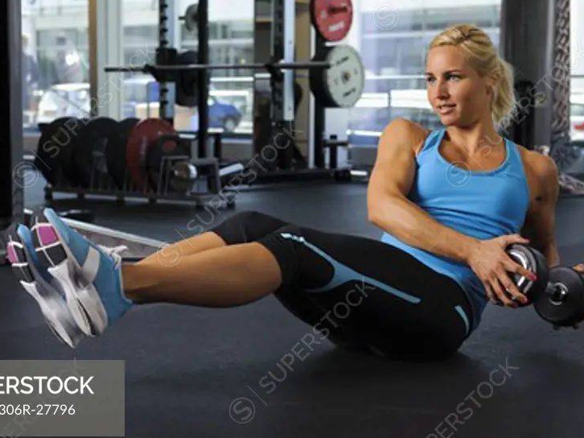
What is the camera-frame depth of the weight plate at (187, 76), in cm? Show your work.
Opposite edges: (186, 50), (186, 107)
Real span across the line of sight ≈ 36.4 cm
Apparent span = 107 − 50 = 57 px
Focal length ≈ 1020 px
Depth = focal length × real span / apparent span = 1020 × 36.4 / 57 = 651.4 cm
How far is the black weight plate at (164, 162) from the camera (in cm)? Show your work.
Opposite edges: (177, 135), (148, 185)
Real span across the line of sight ≈ 32.3 cm
Apparent span = √((177 − 148)² + (185 − 135)²) = 58 px
Depth = focal length × real span / apparent span = 1020 × 32.3 / 58 = 568.0 cm
